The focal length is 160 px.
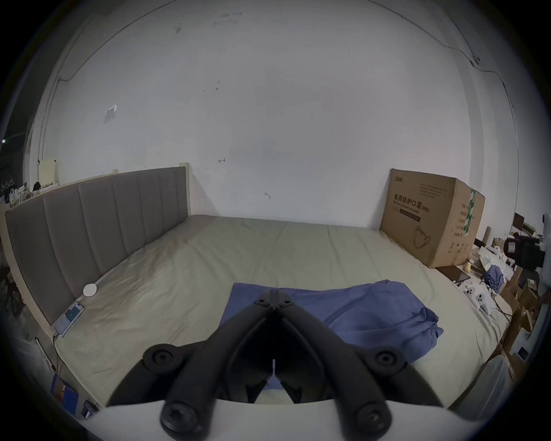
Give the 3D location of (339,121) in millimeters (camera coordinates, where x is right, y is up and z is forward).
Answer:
(438, 685, 926)

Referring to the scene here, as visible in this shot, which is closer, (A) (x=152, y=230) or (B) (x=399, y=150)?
(A) (x=152, y=230)

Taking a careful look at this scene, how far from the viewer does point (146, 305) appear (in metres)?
0.324

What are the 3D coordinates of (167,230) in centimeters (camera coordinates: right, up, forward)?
(-64.0, -5.4, 82.8)

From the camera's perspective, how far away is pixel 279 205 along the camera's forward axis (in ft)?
3.708

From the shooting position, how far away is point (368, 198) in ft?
3.599

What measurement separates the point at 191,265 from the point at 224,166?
2.417 feet

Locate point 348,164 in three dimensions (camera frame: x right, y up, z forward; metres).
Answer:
(0.507, 0.399, 1.024)

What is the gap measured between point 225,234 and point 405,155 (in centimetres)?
144.1

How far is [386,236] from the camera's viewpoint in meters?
1.001

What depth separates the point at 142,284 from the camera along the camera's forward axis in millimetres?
393

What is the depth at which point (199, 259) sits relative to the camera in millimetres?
589

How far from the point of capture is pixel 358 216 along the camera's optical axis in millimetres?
1145

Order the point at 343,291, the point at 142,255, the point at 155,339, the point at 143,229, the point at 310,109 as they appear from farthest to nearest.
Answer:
1. the point at 310,109
2. the point at 143,229
3. the point at 142,255
4. the point at 343,291
5. the point at 155,339

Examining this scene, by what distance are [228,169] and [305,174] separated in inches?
20.66

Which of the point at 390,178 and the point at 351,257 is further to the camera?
the point at 390,178

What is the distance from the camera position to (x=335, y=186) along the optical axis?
3.534 feet

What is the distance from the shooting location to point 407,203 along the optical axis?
85.1 centimetres

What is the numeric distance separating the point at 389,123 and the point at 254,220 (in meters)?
1.268

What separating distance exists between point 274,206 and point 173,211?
671mm

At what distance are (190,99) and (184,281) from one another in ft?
3.981

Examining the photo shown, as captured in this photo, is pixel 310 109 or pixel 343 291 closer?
pixel 343 291

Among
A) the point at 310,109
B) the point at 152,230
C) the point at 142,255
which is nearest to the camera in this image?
the point at 142,255
